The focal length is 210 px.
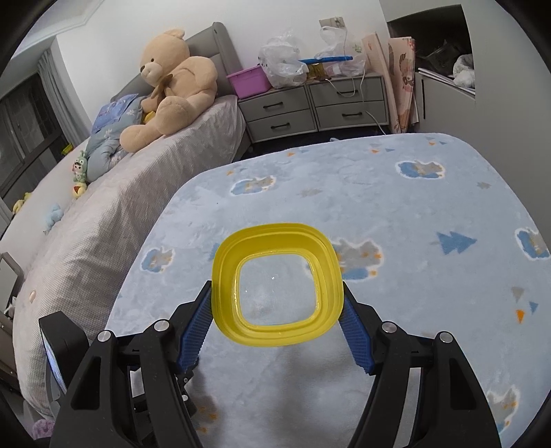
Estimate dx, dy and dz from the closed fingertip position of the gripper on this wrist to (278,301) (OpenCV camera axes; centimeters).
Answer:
(0.1, 3.6, 7.9)

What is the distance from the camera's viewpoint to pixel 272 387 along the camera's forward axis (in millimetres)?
148

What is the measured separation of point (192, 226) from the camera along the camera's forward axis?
0.350 metres

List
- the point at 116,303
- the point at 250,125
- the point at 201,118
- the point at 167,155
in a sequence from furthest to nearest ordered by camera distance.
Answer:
the point at 250,125 → the point at 201,118 → the point at 167,155 → the point at 116,303

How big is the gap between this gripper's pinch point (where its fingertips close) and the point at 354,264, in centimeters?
11.4

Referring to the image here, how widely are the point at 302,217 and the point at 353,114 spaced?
1.163m

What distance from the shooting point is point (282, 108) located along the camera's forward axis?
116.8 cm

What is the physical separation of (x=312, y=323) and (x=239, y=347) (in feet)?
0.381

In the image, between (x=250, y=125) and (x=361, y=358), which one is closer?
(x=361, y=358)

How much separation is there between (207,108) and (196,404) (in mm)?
1295

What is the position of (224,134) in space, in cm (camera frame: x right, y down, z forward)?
(-28.1, -52.3, 104.9)

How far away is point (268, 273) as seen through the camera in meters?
0.236

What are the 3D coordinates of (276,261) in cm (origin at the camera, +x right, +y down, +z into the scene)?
(0.1, 3.5, 24.5)

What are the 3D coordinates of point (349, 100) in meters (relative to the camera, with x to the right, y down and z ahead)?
(0.439, -0.777, 1.038)

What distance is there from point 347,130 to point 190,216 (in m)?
1.226

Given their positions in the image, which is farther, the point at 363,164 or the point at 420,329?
the point at 363,164

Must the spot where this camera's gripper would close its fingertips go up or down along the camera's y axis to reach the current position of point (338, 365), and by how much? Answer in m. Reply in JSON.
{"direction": "down", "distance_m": 0.077}

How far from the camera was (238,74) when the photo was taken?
40.53 inches

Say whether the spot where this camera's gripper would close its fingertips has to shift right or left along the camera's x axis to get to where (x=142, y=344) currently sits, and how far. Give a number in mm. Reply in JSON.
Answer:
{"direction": "left", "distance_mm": 52}

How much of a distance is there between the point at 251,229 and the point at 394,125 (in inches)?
53.99

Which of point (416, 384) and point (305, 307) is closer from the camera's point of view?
point (416, 384)

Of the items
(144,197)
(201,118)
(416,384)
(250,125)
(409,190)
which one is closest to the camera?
(416,384)

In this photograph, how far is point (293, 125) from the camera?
4.098 feet

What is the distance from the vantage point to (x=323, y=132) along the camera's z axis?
4.189ft

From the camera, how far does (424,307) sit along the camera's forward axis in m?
0.151

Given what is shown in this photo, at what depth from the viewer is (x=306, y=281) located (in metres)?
0.214

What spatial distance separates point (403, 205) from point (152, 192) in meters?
0.730
